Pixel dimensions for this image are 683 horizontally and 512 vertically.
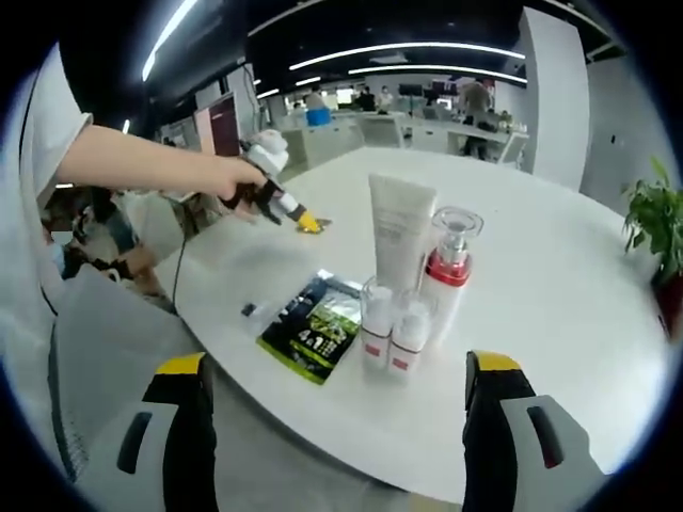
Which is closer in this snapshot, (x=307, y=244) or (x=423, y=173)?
(x=307, y=244)

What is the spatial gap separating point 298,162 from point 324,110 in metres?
0.978

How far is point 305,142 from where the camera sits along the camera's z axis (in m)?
2.818

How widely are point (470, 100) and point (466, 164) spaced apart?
3.401 meters

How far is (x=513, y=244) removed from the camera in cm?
36.2

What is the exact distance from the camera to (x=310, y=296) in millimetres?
333

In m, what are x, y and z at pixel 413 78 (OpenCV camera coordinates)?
(1.556, -3.686, 3.377)

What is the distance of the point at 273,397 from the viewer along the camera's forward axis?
21.4 centimetres

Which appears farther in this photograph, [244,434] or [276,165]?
[276,165]

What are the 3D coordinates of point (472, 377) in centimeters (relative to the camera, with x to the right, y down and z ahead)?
(6.0, 5.3, 7.7)

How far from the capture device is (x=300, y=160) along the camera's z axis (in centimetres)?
330.4

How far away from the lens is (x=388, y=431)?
17.1 centimetres

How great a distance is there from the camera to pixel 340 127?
237.1 centimetres

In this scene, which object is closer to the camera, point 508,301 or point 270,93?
point 508,301

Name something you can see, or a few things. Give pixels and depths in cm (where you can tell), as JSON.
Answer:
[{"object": "white tube", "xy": [399, 228], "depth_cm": 17.6}, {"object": "white table", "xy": [555, 320]}]

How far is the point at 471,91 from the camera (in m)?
2.591

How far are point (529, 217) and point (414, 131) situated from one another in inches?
80.13

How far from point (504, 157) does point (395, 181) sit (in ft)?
5.850
